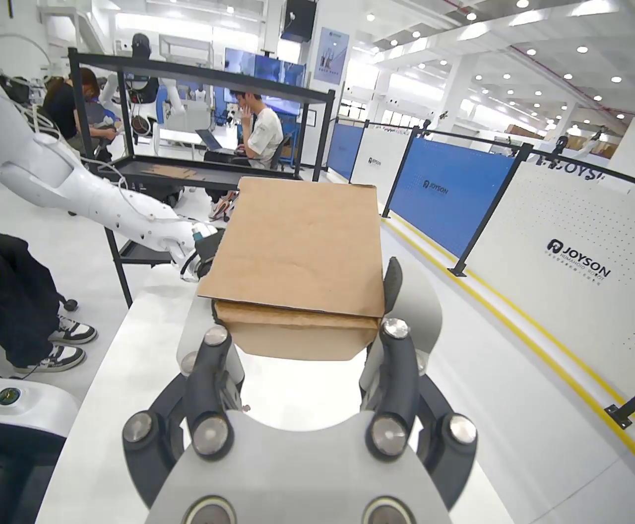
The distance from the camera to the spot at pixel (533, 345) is 148cm.
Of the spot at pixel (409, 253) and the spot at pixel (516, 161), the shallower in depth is the spot at pixel (516, 161).
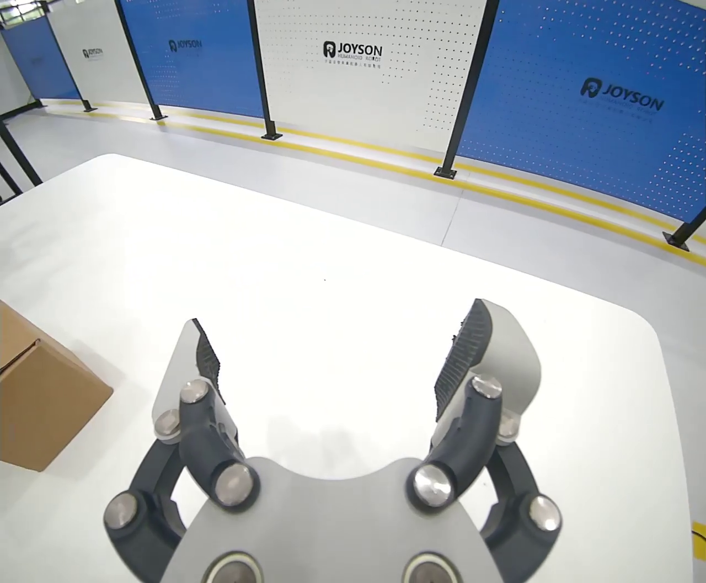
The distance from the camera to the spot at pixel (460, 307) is 29cm.
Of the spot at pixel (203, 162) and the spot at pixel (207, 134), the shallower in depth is the spot at pixel (203, 162).
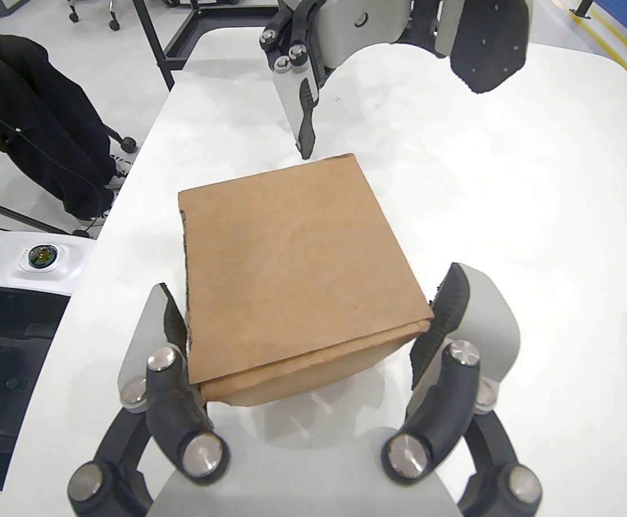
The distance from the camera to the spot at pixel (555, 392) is 16cm.
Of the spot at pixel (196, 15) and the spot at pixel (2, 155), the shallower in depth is the spot at pixel (196, 15).
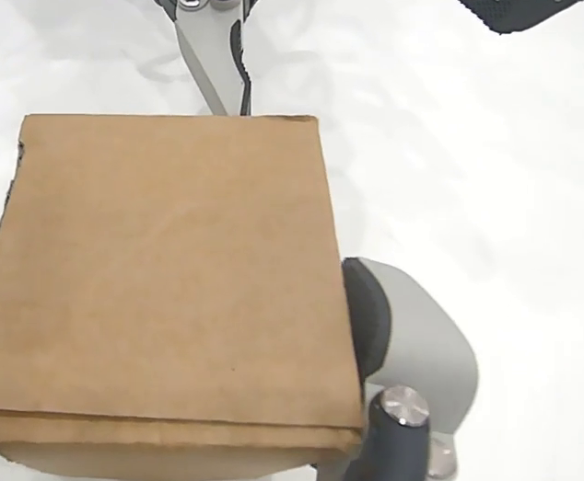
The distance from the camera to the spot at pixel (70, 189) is 10cm.
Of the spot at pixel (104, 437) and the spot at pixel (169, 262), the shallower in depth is the spot at pixel (104, 437).
